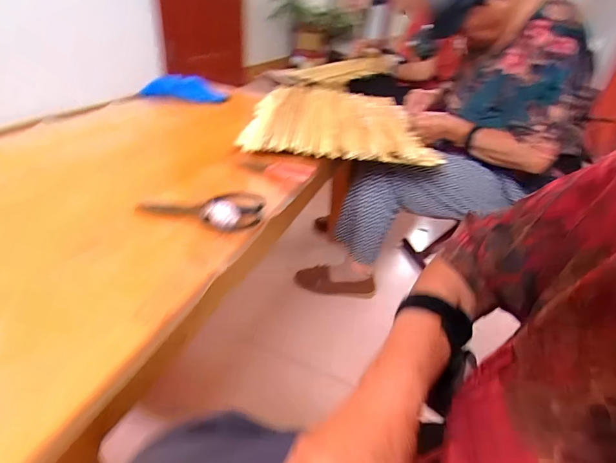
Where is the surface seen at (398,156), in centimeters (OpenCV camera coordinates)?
(18.6, -15.5, 77.1)

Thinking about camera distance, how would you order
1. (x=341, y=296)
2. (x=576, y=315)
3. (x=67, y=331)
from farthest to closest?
(x=341, y=296)
(x=67, y=331)
(x=576, y=315)

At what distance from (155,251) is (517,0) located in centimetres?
78.9

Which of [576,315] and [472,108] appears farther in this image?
[472,108]

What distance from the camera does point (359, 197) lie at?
3.015ft

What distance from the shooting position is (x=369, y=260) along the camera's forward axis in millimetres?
1019

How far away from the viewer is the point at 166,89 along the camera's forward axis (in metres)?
1.005

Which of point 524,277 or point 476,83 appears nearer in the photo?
point 524,277

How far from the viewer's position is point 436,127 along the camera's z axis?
873 millimetres

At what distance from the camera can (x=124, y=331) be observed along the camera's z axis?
405 mm

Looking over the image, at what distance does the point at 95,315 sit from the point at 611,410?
0.448 m

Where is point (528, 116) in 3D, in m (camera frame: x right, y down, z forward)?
(0.427, -0.222, 0.724)

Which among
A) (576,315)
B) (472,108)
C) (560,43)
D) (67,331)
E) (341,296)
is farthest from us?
(341,296)

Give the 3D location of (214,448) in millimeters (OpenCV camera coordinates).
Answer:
(-89, 205, 354)

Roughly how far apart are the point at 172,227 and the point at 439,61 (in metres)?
1.320

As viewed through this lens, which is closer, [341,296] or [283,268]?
[341,296]

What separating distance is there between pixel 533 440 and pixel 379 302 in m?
0.886

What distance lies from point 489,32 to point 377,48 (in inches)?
41.47

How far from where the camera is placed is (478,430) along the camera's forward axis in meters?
0.239

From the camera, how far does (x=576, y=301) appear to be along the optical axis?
0.201m

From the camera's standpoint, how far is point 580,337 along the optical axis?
0.633 feet

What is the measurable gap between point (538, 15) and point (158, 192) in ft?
2.525

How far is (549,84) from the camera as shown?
2.264 feet
